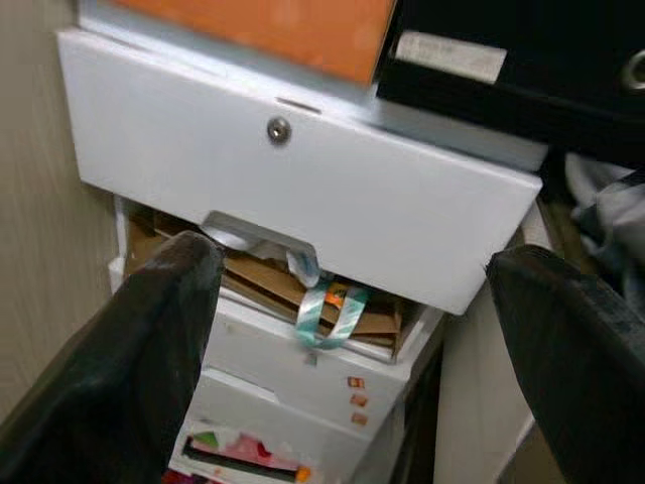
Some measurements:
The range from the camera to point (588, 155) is 29.9 centimetres.
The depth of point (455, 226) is 36.5 centimetres.
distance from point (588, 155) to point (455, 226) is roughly 11.4 centimetres
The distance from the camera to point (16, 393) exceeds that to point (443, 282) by 6.6 centimetres.
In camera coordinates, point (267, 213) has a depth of 41.2 centimetres.
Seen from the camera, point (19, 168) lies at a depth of 36.1 centimetres.
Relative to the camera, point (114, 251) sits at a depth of 54.2 centimetres.
